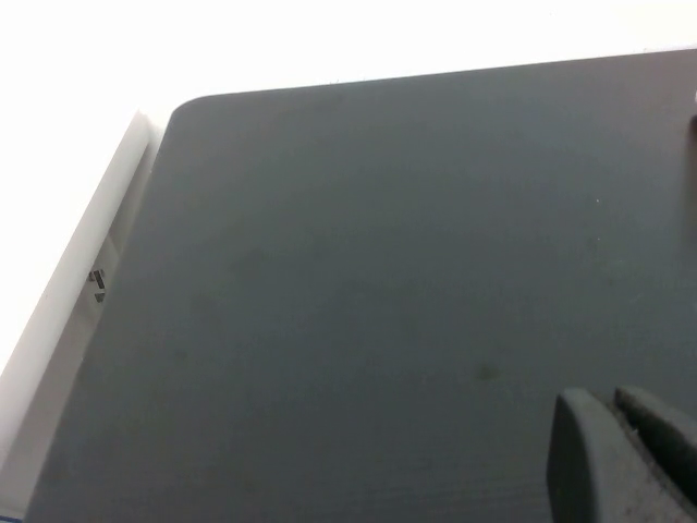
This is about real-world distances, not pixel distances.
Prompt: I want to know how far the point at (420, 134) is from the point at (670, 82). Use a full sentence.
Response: From the point at (420, 134) to the point at (670, 82) it is 20.4 cm.

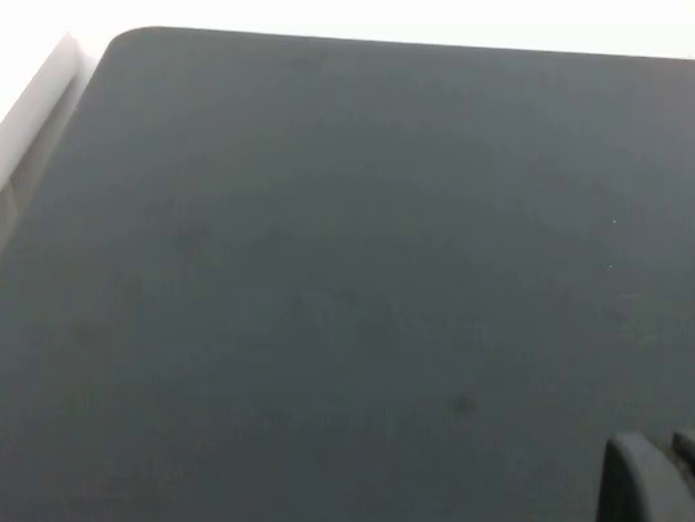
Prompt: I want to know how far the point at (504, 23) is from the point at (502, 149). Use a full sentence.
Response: From the point at (504, 23) to the point at (502, 149) it is 18.6 cm.

